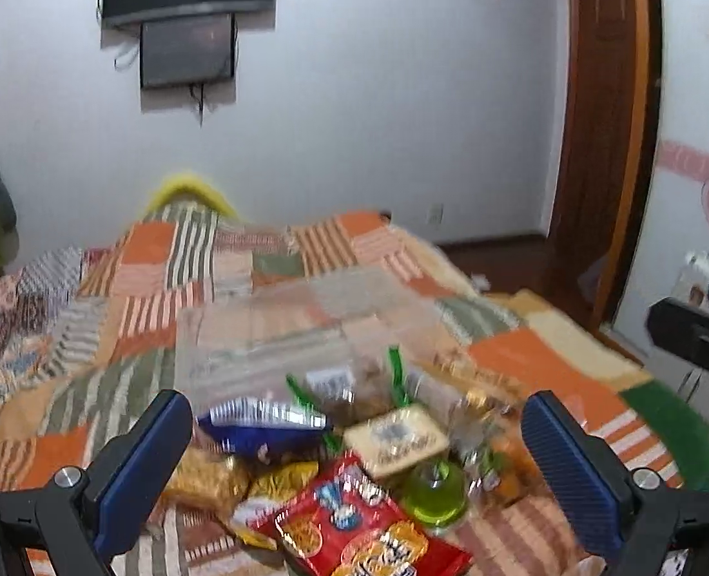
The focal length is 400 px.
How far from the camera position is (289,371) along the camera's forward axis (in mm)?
344

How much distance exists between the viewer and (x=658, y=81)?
911 millimetres

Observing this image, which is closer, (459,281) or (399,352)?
(399,352)

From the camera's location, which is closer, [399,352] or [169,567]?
[169,567]

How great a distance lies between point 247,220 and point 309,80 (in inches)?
27.35

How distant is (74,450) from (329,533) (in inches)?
11.95

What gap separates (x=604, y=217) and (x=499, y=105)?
850 mm

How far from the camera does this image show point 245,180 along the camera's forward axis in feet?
5.49

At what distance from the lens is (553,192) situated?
2.22 meters

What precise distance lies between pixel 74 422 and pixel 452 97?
6.612 feet

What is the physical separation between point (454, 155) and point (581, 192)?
0.80 metres

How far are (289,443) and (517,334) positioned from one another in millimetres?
309

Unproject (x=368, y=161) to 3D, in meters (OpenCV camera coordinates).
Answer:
(0.066, -0.605, 1.830)

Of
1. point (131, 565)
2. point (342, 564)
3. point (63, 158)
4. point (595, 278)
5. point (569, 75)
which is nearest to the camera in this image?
point (342, 564)

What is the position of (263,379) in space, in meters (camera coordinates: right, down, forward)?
(-0.080, 0.080, 0.335)

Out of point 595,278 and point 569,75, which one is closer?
point 595,278

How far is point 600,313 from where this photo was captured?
133.1cm

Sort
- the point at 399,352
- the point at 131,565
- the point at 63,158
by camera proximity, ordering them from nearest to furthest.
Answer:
1. the point at 131,565
2. the point at 399,352
3. the point at 63,158

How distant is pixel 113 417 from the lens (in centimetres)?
34.9

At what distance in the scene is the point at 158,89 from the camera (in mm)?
1352

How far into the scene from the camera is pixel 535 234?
2.41 meters

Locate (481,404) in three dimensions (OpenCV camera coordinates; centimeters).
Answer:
(9.4, 8.7, 27.5)

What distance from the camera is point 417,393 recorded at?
1.121 ft
